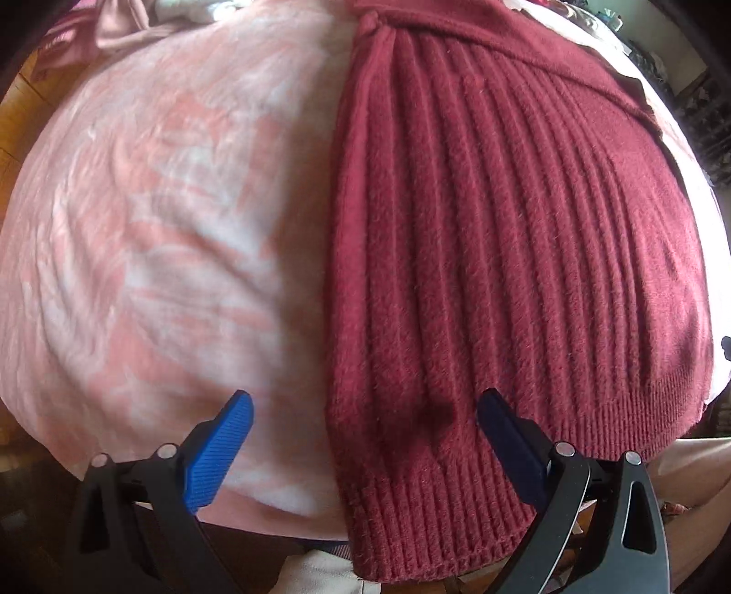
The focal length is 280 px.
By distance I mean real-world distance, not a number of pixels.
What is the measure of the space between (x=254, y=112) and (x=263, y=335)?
138 millimetres

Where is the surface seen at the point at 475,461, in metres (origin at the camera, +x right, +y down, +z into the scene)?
(0.052, 0.069, 0.109)

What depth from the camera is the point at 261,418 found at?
115mm

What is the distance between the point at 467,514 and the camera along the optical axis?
100 millimetres

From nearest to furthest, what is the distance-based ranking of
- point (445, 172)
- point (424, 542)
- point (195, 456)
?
point (195, 456)
point (424, 542)
point (445, 172)

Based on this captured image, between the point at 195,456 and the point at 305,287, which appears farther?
the point at 305,287

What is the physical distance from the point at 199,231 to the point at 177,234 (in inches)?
0.59

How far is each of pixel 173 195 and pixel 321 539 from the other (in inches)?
8.07

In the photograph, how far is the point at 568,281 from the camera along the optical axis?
0.13 metres

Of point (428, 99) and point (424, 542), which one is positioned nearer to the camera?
point (424, 542)

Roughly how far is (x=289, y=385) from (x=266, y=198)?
0.09m

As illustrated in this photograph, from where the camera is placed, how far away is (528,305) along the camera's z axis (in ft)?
0.41

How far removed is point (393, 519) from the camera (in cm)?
9.4

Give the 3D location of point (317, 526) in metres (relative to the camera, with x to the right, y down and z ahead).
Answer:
(-0.023, 0.107, 0.109)

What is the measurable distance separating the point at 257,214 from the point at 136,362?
10.4 cm

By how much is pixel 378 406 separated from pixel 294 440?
43 millimetres

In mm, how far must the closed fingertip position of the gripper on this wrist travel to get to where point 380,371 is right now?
23

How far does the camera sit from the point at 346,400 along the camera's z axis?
0.10m

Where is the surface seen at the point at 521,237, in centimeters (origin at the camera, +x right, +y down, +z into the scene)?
(8.3, -3.9, 12.8)

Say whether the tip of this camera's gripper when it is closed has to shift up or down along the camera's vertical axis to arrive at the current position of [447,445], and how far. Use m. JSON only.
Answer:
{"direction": "down", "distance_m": 0.023}

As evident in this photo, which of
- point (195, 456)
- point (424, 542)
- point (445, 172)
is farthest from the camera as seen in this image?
point (445, 172)

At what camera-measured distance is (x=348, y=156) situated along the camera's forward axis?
11.5cm

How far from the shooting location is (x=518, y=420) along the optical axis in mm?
82

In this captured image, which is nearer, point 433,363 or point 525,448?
point 525,448

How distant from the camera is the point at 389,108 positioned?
0.13 meters

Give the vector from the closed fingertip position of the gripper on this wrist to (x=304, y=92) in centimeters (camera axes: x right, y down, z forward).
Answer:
(-3.7, -17.5, 0.6)

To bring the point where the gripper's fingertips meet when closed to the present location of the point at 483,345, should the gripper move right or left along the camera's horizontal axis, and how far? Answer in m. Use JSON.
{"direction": "right", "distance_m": 0.055}
